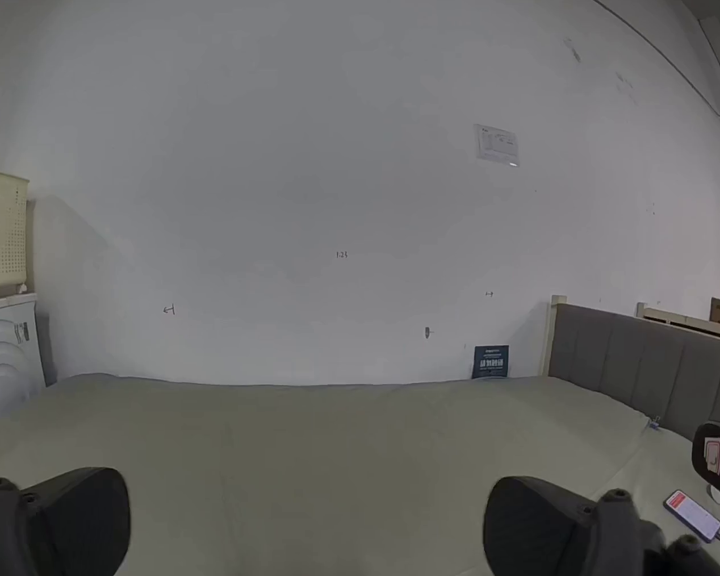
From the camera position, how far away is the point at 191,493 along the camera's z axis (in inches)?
17.03

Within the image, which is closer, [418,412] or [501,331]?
[418,412]

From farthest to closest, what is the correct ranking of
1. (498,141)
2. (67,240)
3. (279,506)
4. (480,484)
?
(498,141) > (67,240) > (480,484) > (279,506)

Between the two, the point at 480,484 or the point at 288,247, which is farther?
the point at 288,247

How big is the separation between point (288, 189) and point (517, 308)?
1038 mm

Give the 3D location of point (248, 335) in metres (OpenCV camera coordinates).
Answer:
(-0.399, 0.167, 1.097)

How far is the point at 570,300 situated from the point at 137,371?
1.928 meters

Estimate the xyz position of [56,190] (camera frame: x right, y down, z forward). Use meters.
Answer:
(-1.249, -0.477, 0.910)

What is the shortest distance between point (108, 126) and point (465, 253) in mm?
1542

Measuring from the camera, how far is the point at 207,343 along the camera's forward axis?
1.069 m

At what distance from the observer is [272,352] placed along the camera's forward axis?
3.658 ft

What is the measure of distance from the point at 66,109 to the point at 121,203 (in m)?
0.643

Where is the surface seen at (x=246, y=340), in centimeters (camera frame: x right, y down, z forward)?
(-40.6, 18.6, 109.6)

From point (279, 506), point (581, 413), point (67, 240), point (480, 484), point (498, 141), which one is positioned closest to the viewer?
point (279, 506)

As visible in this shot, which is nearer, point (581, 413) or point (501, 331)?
point (581, 413)

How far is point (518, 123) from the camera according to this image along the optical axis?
1.267 m

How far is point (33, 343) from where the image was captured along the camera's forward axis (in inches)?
30.79

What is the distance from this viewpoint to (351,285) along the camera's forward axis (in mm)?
1158

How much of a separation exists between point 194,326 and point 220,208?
0.441 meters

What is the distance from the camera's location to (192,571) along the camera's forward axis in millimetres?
270

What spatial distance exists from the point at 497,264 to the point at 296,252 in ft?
2.632

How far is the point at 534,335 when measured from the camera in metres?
1.319

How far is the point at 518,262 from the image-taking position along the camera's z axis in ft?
4.211
